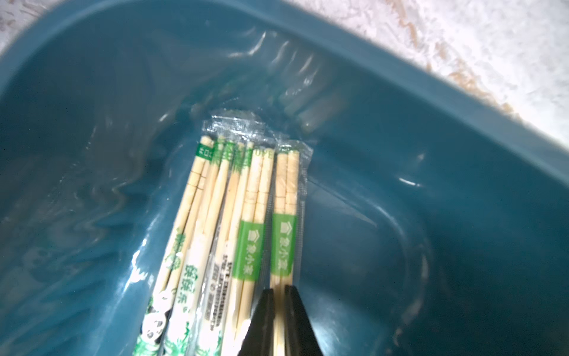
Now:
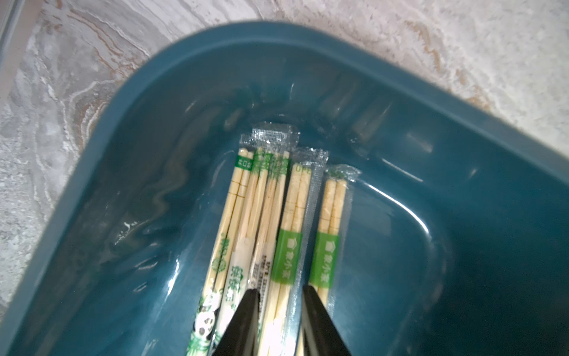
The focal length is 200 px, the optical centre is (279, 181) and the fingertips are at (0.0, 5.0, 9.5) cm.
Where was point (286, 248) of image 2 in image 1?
[247, 240]
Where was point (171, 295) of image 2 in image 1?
[124, 298]
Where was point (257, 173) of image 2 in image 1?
[217, 163]
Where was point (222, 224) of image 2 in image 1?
[179, 218]
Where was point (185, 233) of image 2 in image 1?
[139, 231]
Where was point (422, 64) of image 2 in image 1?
[397, 39]
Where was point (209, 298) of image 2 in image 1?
[160, 298]
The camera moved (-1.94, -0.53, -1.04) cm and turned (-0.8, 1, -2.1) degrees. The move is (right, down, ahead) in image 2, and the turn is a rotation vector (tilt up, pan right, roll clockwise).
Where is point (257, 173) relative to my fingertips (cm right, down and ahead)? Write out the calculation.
Same point in image 1: (217, 163)
Lens distortion: small
With the camera's turn undone = (217, 163) rotated by (0.8, -1, 2.1) degrees = (214, 158)
Disparity in x = 214 - 257 = -43 px
Pixels from centre = 214 - 279 = -65 px
Depth = (focal length * move right - pixels from centre * move ahead) / disparity = (200 * (-1.94) - (-65) * (-1.04)) / (-43) = (-388 - 67.6) / (-43) = -455.6 / (-43) = 10.6 cm
Right of the camera = (x - centre x) * depth / focal length = (257 - 279) * 10.6 / 200 = -1.2 cm
Down from the camera = (y - centre y) * depth / focal length = (173 - 181) * 10.6 / 200 = -0.4 cm
Offset = (right, down, depth) - fingertips = (-1.2, -0.4, 10.6) - (0.0, 5.0, 9.5) = (-1.2, -5.4, 1.1) cm
Would closing now pinch that exact spot? no
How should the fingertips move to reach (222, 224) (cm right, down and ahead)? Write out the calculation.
Same point in image 1: (179, 218)
Lens distortion: small
With the camera's turn undone = (179, 218) rotated by (0.8, -1, 2.1) degrees = (174, 212)
Disparity in x = 174 - 222 = -48 px
Pixels from centre = 174 - 279 = -105 px
Depth = (focal length * move right - pixels from centre * move ahead) / disparity = (200 * (-1.94) - (-105) * (-1.04)) / (-48) = (-388 - 109.2) / (-48) = -497.2 / (-48) = 10.4 cm
Right of the camera ~ -3.0 cm
Down from the camera ~ 2.0 cm
Offset = (right, down, depth) - fingertips = (-3.0, 2.0, 10.4) - (0.0, 5.0, 9.5) = (-3.0, -3.0, 0.9) cm
Would closing now pinch that exact spot? no
